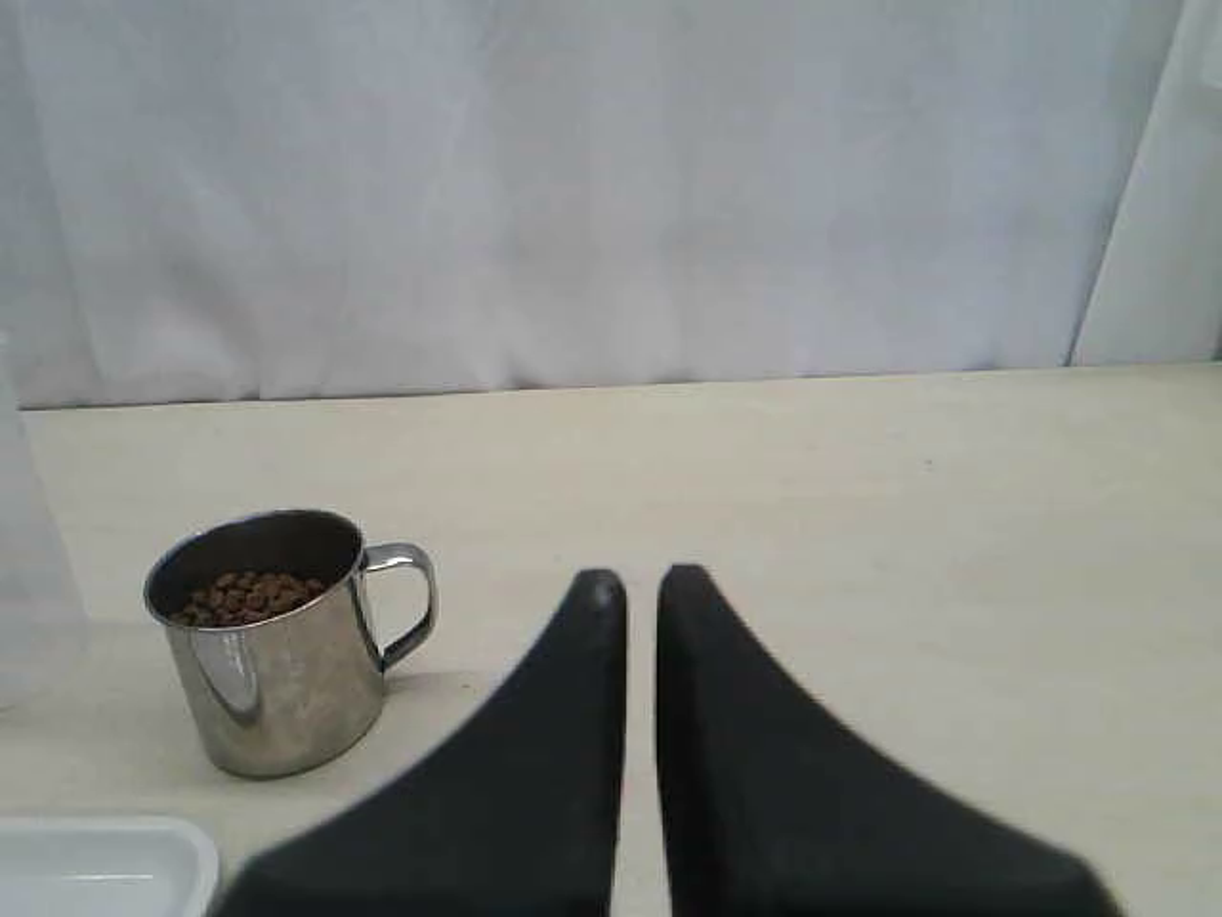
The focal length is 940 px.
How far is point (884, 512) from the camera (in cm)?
55.1
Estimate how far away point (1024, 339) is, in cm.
71.2
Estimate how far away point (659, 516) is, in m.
0.56
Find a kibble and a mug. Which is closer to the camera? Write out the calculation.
Kibble: at (249, 597), depth: about 40.3 cm
Mug: at (287, 688), depth: about 36.0 cm
Depths: 36.0 < 40.3
Closer to the camera: mug
